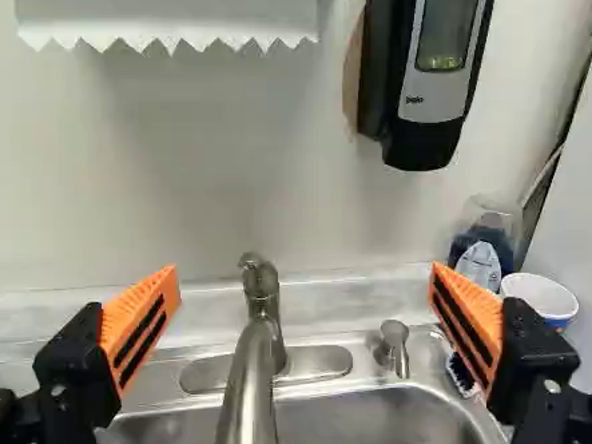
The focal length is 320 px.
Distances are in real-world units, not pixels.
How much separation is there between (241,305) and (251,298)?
133mm

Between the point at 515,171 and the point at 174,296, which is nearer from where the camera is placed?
the point at 174,296

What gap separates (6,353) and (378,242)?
0.63m

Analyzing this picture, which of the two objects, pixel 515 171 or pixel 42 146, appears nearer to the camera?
pixel 42 146

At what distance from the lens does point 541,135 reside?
0.46 metres

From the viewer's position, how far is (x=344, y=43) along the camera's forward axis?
1.254 feet

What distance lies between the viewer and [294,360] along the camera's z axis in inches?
19.87

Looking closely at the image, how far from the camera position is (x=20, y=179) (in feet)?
1.44

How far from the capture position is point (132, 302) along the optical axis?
0.15 meters

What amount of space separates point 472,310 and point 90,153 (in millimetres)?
472

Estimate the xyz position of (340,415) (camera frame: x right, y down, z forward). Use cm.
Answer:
(6.5, 28.0, 48.2)

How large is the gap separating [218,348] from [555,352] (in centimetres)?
49.8

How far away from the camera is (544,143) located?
1.528ft

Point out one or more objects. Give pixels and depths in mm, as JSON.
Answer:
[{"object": "soap dispenser", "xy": [441, 12], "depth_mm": 291}, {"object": "faucet", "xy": [247, 401], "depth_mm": 255}]

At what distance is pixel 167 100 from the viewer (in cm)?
39.8

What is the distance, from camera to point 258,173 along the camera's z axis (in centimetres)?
45.8

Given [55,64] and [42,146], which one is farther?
[42,146]

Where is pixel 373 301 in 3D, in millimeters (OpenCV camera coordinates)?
(136, 138, 565)
